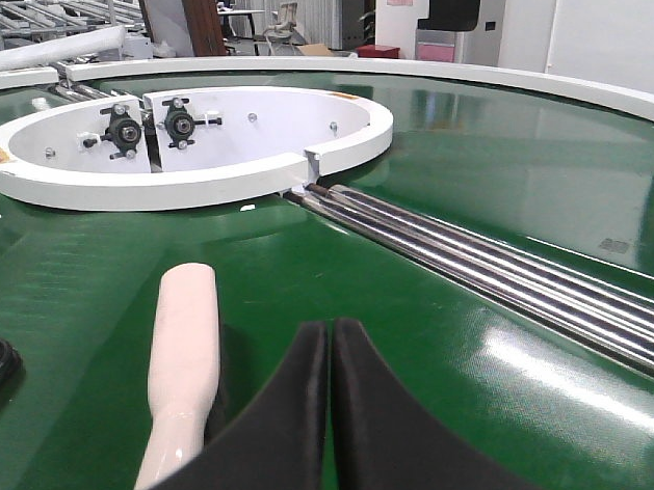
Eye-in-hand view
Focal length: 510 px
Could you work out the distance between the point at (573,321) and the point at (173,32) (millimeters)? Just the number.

1989

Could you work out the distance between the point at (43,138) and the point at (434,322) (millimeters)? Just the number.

754

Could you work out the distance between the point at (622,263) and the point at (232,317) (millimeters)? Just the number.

359

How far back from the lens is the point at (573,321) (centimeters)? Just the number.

40

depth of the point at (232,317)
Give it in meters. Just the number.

0.42

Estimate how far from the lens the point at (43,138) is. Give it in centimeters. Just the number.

85

